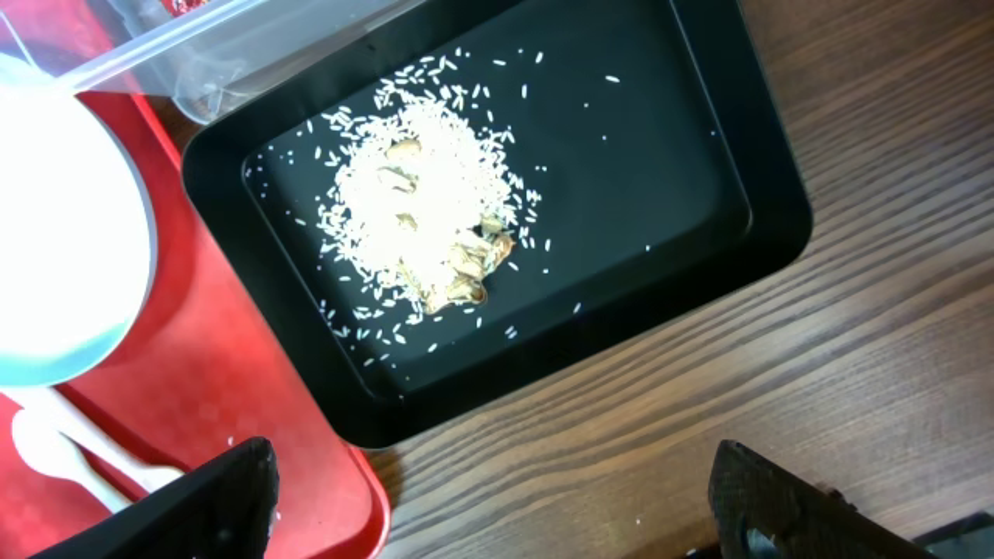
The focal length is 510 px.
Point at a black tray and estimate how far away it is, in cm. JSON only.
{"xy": [674, 210], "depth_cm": 27.9}
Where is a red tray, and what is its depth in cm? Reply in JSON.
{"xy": [194, 388], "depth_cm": 30.7}
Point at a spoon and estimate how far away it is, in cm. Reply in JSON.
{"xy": [50, 452], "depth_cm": 31.5}
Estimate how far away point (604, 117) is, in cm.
26.8
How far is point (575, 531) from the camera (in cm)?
32.7
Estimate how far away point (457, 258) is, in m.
0.275
